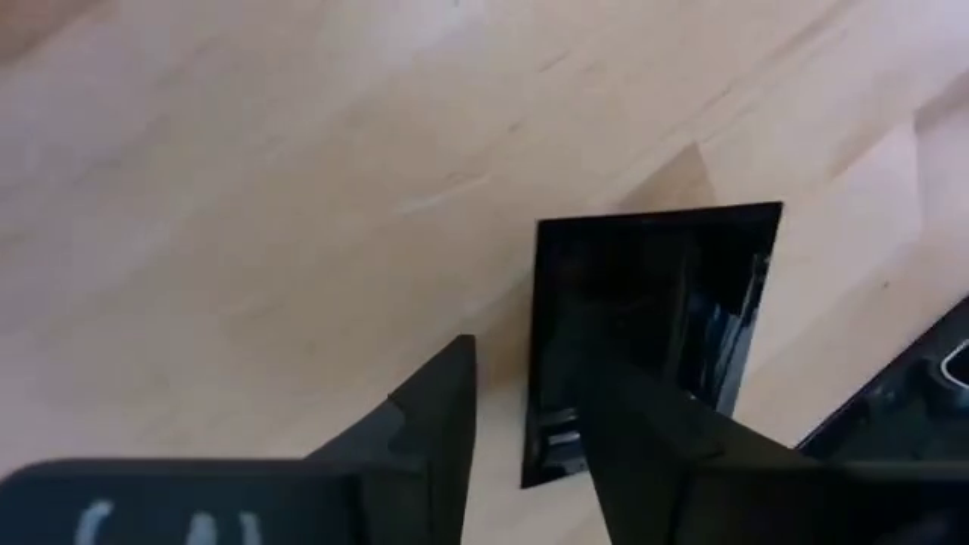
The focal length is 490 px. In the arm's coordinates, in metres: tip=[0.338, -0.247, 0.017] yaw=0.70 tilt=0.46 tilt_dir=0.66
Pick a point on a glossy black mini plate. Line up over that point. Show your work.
Glossy black mini plate: at (651, 279)
Spot straight below the gripper: (515, 345)
Offset right in the image ≈ 0.034 m
Offset up in the image ≈ 0.013 m
Image right, in the arm's axes = (cos(yaw), sin(yaw)) = (cos(0.70), sin(0.70)) = (0.765, 0.644)
Image up, in the arm's axes = (-sin(yaw), cos(yaw)) = (-0.644, 0.765)
Move = offset right × image right + offset up × image up = 0.034 × (0.765, 0.644) + 0.013 × (-0.644, 0.765) = (0.018, 0.032) m
Target = tip + move = (0.338, -0.247) + (0.018, 0.032) = (0.356, -0.215) m
Length of the move = √(0.018² + 0.032²) = 0.037 m
Lined up already (within 0.02 m)? 0.037 ≥ 0.02, so no
